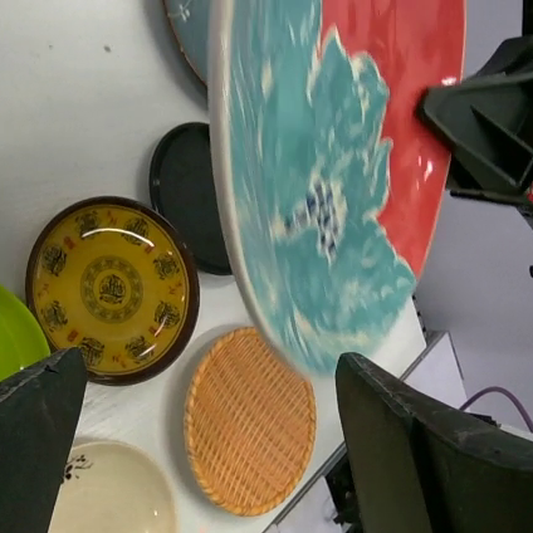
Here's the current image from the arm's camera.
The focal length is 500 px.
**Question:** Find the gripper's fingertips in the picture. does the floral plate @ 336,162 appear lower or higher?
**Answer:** higher

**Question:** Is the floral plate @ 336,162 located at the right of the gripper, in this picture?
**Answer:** yes

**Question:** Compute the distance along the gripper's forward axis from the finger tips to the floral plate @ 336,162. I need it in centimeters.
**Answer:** 9.5 cm

